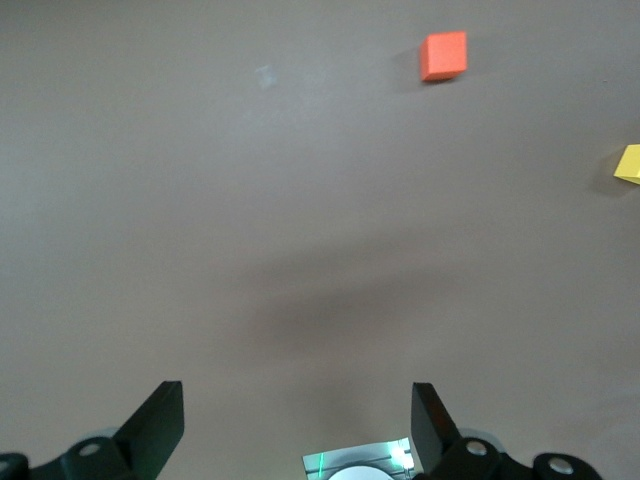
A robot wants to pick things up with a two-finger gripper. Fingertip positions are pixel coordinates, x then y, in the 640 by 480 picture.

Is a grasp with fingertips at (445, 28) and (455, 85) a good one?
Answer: Yes

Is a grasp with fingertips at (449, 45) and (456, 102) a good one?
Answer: No

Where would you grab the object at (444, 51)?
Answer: [[437, 29], [442, 86]]

